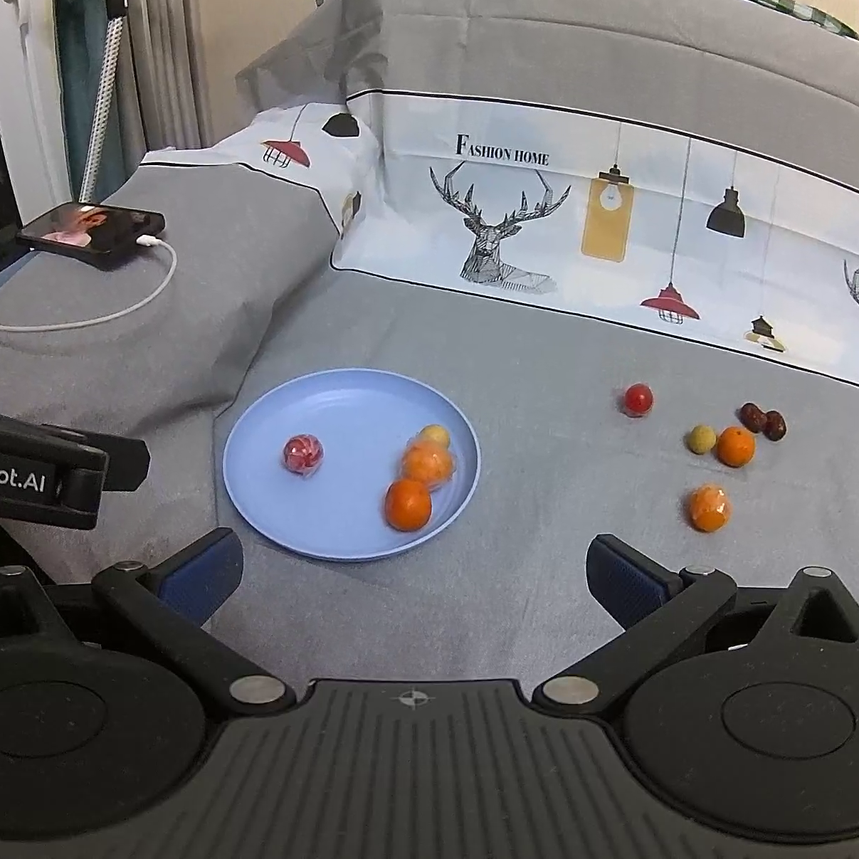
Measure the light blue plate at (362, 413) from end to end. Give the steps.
True size ≈ 20.0 cm
Edge pixels: (223, 464), (479, 464)
Size in pixels = 479 - 223 = 256 px
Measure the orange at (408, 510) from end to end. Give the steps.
True size ≈ 3.6 cm
Edge pixels: (408, 480), (408, 531)
Size in pixels = 531 - 480 = 51 px
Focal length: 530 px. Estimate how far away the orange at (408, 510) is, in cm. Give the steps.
Depth = focal length × true size / size in pixels = 530 × 3.6 / 51 = 37.4 cm
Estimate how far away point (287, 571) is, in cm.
35.3
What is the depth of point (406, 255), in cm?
70.3
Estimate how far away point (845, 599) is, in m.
0.07
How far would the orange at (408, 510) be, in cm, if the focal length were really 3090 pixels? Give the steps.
Depth = focal length × true size / size in pixels = 3090 × 3.6 / 51 = 218.1 cm
